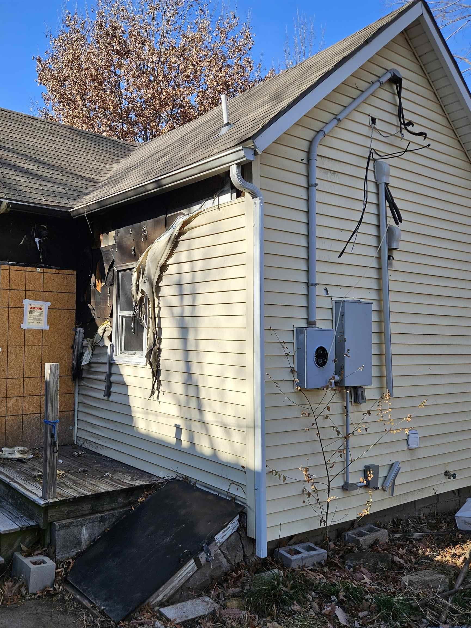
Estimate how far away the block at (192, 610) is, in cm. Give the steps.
Opposite edges: (165, 616), (215, 602)
True size ≈ 36.8 cm
Size in the image = √((215 − 165)² + (616 − 602)²) = 52 px
Focal length ≈ 560 px
Distance = focal length × true size / size in the image = 560 × 36.8 / 52 = 396.3 cm
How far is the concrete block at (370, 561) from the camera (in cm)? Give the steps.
Opposite edges: (344, 559), (390, 562)
True size ≈ 36.4 cm
Size in the image = √((390 − 344)² + (562 − 559)²) = 46 px
Distance = focal length × true size / size in the image = 560 × 36.4 / 46 = 443.1 cm
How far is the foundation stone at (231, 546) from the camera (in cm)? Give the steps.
Opposite edges: (227, 538), (242, 560)
True size ≈ 20.9 cm
Size in the image = √((242 − 227)² + (560 − 538)²) = 27 px
Distance = focal length × true size / size in the image = 560 × 20.9 / 27 = 433.5 cm
